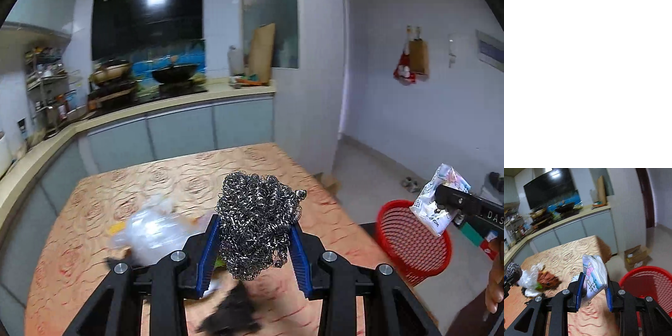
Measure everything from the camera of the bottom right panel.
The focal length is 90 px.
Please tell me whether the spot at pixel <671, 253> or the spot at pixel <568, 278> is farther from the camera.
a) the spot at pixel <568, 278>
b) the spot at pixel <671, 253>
b
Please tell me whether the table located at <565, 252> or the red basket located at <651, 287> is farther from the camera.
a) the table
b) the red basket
a
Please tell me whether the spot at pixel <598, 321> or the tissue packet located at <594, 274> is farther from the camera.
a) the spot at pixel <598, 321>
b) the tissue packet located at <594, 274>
a
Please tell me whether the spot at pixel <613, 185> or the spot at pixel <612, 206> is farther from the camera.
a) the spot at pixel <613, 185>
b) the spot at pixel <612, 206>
b
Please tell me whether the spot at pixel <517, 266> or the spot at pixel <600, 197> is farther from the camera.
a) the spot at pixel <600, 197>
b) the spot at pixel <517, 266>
a
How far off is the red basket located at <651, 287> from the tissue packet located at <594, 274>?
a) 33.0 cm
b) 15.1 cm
a
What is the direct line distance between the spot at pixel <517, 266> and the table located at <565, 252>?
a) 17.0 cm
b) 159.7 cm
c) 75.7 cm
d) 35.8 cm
d
